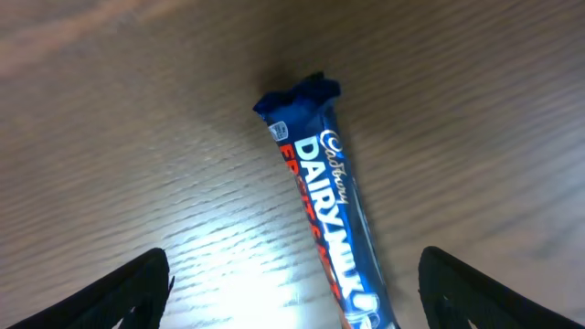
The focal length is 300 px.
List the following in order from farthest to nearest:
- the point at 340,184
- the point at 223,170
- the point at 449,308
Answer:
1. the point at 223,170
2. the point at 340,184
3. the point at 449,308

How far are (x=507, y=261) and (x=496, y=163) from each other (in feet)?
0.179

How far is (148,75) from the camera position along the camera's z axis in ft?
0.466

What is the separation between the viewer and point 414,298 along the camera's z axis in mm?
160

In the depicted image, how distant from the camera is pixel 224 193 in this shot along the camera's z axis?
5.99 inches

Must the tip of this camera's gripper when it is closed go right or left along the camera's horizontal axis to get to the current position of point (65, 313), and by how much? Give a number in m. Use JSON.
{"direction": "left", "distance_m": 0.045}

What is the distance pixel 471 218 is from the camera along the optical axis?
15.1 centimetres

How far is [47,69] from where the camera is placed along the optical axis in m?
0.143

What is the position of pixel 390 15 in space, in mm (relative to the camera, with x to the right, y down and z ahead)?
(46, -67, 133)

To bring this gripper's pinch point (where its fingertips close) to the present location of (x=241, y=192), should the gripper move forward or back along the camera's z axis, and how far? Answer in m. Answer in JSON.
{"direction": "forward", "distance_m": 0.057}

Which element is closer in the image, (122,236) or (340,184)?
(340,184)

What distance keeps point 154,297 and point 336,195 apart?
7.6 centimetres

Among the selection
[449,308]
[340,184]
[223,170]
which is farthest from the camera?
[223,170]

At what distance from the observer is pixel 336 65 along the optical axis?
13.8cm

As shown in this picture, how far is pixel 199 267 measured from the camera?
0.161m

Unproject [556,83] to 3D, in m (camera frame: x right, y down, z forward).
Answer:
(0.124, -0.037, 0.137)

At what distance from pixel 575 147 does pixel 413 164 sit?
0.077 metres

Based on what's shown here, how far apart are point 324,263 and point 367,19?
0.370 feet

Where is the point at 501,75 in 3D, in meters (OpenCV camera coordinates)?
(0.098, -0.041, 0.137)

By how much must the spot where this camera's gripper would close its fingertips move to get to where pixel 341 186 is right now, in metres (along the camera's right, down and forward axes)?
(0.022, -0.025, 0.032)

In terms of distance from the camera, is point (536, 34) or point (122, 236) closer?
point (536, 34)

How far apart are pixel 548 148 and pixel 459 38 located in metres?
0.070

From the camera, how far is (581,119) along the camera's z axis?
139mm

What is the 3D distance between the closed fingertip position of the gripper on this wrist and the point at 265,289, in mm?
77

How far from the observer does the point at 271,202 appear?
0.499ft

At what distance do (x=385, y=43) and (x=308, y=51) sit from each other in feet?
0.116
